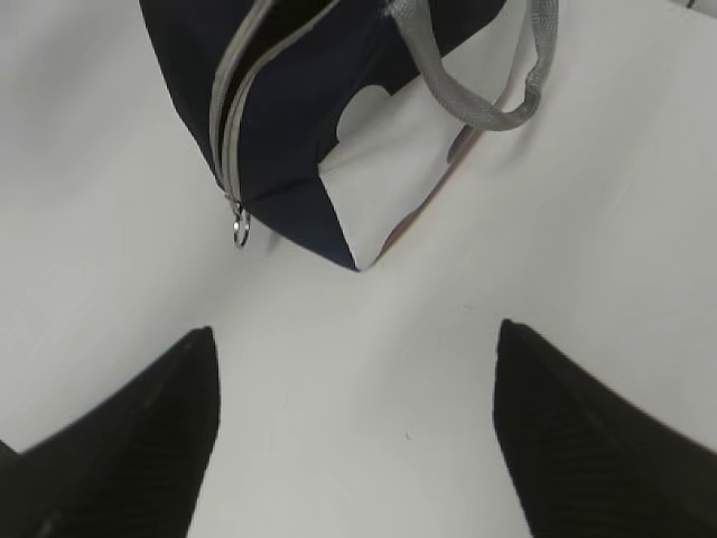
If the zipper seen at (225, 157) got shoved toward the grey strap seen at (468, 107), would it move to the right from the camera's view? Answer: Yes
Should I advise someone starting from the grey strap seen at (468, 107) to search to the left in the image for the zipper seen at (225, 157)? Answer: Yes
